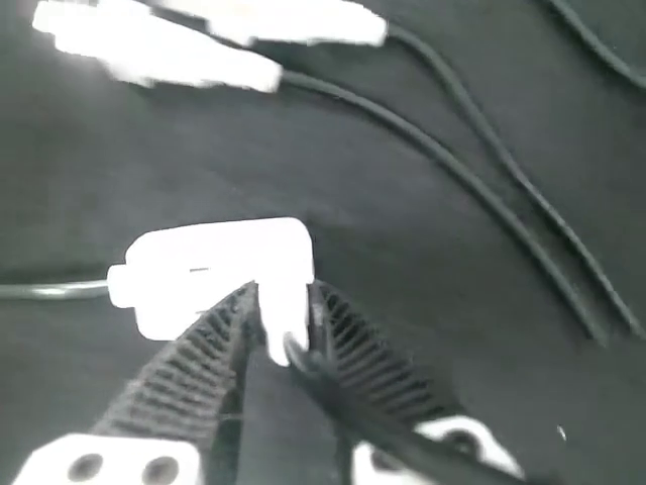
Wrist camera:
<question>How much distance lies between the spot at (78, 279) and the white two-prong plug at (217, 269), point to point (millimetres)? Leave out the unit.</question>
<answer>45</answer>
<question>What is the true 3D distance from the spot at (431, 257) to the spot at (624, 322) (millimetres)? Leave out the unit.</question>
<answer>64</answer>
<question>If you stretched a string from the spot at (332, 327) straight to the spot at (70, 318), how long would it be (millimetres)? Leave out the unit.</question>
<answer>88</answer>
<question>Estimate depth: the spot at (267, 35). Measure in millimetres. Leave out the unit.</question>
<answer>118</answer>
